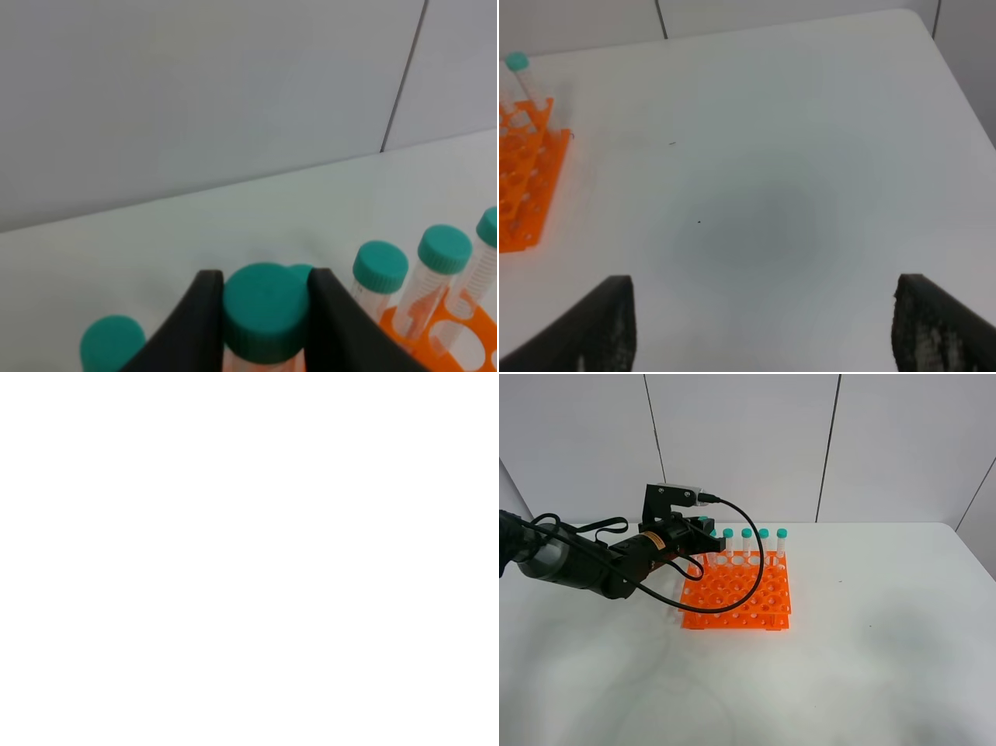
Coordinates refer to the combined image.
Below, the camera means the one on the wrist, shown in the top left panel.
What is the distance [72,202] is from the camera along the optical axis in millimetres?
383

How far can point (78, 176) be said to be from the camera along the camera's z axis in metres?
0.370

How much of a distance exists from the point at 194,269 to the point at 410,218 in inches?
7.81

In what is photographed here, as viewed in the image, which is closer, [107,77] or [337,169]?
[107,77]

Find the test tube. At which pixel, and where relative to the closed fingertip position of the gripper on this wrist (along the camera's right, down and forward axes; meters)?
(264, 309), offset (-0.001, -0.005, -0.025)

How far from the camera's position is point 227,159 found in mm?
421

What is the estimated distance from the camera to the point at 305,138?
1.457 feet

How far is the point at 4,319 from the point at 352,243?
25.9 cm

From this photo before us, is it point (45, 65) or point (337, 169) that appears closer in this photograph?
point (45, 65)

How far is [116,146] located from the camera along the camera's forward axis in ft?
1.202

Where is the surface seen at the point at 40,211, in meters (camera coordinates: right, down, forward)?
(-0.168, 0.018, 0.376)

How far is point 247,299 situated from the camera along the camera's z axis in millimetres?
101

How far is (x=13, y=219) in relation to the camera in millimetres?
370

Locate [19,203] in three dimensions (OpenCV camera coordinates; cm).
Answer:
(-17.9, 1.1, 36.4)

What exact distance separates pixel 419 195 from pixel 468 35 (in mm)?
157

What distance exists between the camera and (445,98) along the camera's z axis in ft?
1.609

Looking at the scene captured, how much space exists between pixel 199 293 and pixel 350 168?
39.0 centimetres
